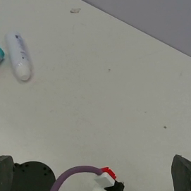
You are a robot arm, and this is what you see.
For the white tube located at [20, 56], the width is 4.6cm.
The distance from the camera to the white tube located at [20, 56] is 66.4cm.
